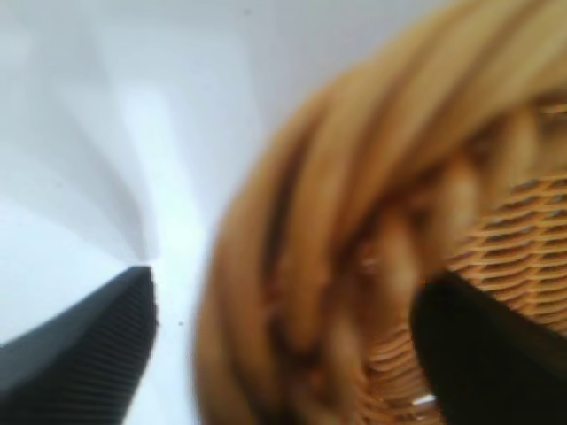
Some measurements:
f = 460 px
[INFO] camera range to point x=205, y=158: 5 inches
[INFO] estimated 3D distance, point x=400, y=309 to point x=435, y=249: 1 inch
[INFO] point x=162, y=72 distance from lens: 5 inches
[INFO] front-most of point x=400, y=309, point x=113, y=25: point x=113, y=25
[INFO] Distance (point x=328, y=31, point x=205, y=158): 2 inches
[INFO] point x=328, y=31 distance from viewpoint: 5 inches
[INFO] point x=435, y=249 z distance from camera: 6 inches
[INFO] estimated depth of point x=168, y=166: 5 inches
